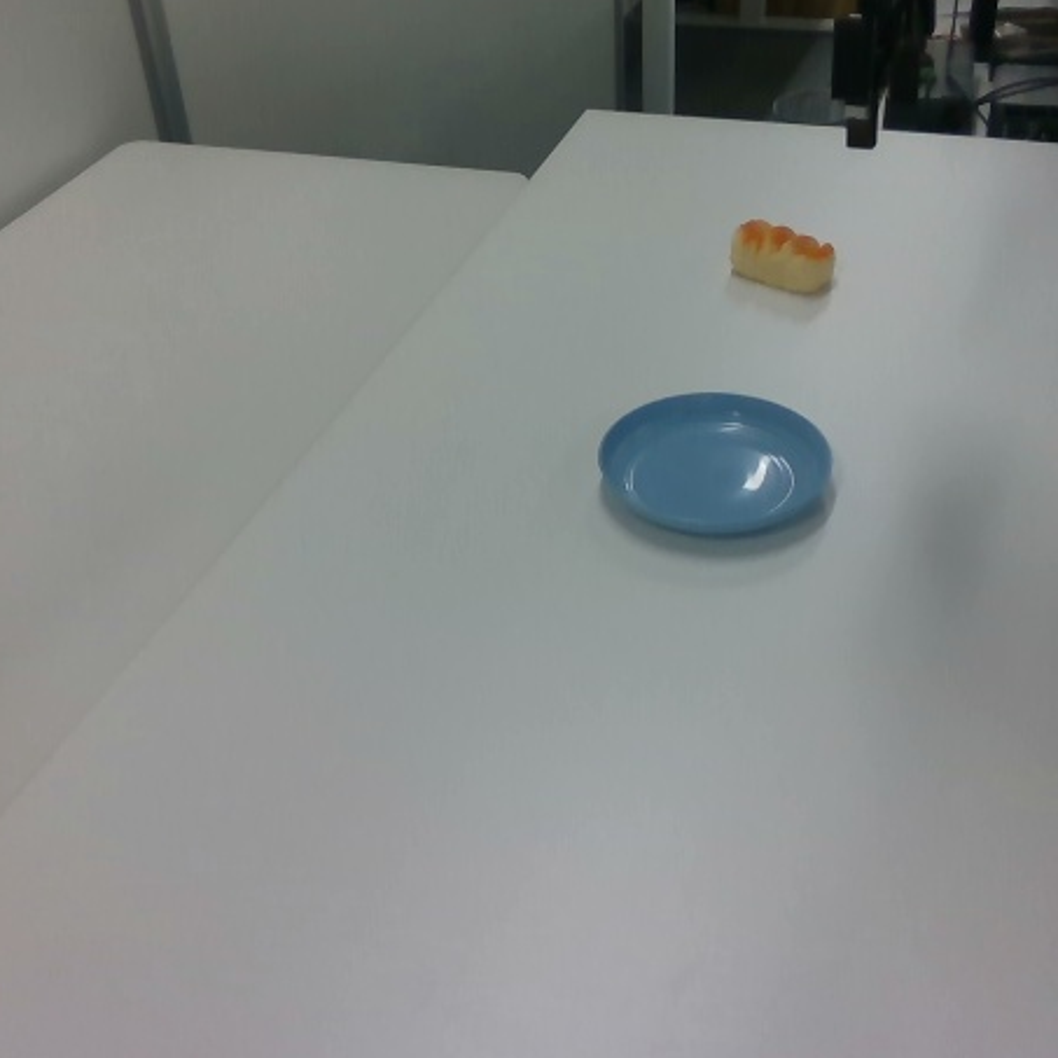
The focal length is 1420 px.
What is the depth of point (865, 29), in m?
0.994
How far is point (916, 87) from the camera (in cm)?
111.4
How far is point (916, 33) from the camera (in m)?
1.075
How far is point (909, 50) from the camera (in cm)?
110.2
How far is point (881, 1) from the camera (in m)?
1.009
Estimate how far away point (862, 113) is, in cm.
104.3
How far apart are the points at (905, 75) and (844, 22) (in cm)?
13.6
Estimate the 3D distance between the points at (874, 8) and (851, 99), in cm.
6.5
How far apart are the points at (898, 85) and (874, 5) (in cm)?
12.1
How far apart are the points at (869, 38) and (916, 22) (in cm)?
8.6
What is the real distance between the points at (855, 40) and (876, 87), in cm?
4.6
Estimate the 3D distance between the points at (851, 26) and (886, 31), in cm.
4.2
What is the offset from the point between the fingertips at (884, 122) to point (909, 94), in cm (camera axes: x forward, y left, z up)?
2.2, -2.6, 2.8
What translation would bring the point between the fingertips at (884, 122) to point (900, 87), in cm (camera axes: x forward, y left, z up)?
2.3, -1.9, 3.4
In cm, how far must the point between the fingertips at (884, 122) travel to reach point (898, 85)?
4.6
